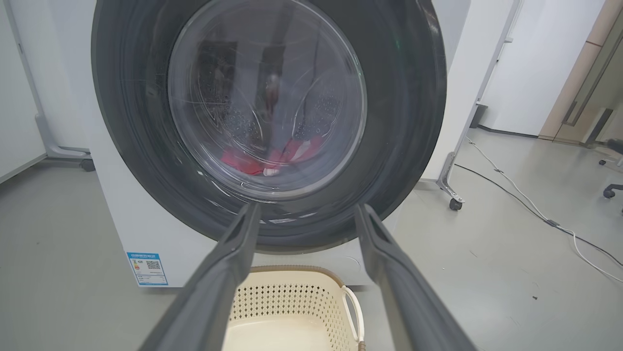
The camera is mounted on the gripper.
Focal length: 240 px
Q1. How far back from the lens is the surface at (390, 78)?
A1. 33.4 cm

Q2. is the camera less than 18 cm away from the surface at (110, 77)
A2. No

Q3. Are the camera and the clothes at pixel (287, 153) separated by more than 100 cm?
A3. No

